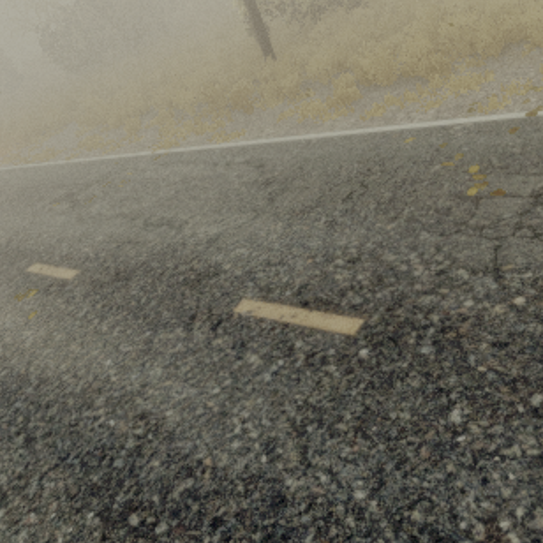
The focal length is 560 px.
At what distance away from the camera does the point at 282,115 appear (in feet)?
34.8

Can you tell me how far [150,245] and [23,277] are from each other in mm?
2432

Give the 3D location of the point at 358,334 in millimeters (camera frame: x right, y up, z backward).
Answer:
(710, -482, -4427)

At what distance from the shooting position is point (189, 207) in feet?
27.4

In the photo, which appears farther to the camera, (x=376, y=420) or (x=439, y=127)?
(x=439, y=127)

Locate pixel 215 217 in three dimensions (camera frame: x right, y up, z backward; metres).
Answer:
(-0.69, 0.73, -7.59)

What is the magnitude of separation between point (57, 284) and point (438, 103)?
591 centimetres

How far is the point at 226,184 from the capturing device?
334 inches

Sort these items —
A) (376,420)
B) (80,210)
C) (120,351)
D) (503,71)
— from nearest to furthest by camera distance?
(376,420), (120,351), (503,71), (80,210)

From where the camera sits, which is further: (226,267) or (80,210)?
(80,210)

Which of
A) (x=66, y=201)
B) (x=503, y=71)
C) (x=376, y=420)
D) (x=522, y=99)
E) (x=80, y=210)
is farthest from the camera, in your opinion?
(x=66, y=201)

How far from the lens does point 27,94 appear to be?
32.5 metres

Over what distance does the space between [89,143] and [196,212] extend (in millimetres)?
9588

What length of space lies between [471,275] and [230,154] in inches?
243

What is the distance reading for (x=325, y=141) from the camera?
324 inches

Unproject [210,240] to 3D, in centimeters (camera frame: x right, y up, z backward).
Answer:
(-70, 40, -708)

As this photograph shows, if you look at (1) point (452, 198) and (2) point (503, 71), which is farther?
(2) point (503, 71)

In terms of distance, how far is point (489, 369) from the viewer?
140 inches

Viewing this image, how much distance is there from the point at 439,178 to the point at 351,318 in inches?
83.5

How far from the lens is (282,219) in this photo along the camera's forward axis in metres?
6.65

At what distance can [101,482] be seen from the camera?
4.62 m

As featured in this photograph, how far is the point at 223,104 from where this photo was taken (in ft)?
42.6

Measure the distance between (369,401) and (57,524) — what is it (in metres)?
2.51
